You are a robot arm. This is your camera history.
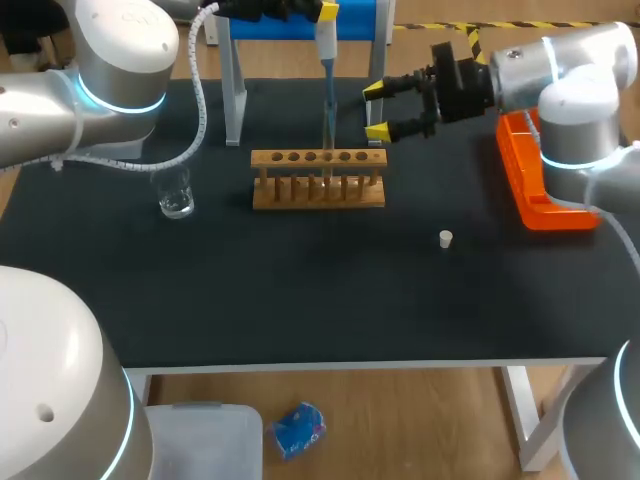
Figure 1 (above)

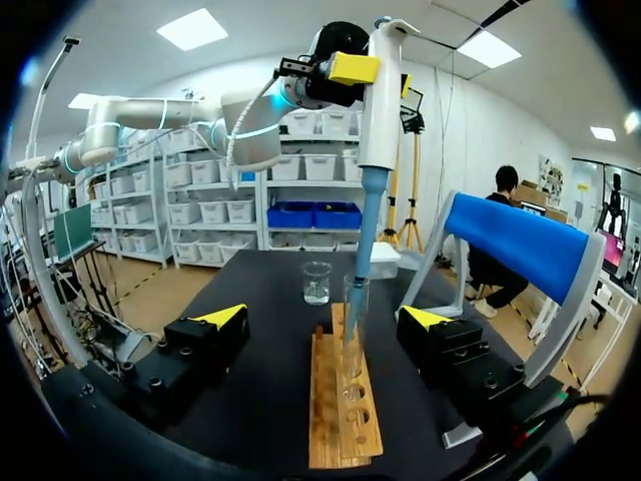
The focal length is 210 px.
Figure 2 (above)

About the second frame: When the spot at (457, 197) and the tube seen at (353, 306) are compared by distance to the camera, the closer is the tube seen at (353, 306).
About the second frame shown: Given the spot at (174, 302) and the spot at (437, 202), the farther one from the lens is the spot at (437, 202).
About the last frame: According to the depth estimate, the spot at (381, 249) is 2.0 ft from the camera.
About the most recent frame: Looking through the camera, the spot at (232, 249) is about 6.3 ft away.
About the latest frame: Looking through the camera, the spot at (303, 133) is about 5.8 ft away.
